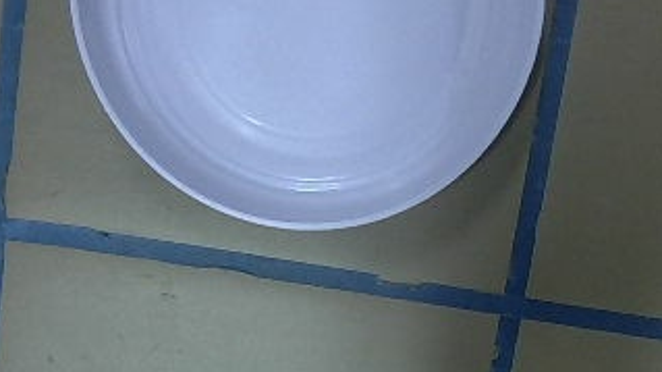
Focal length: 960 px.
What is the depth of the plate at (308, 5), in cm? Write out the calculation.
Actual span: about 20.0 cm
Edge pixels: (75, 28), (540, 28)
Span in the image = 540 - 75 = 465 px
Distance = focal length * actual span / span in the image = 960 * 20.0 / 465 = 41.3 cm
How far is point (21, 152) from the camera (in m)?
0.443
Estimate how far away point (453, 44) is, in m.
0.432
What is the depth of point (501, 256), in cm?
45.3
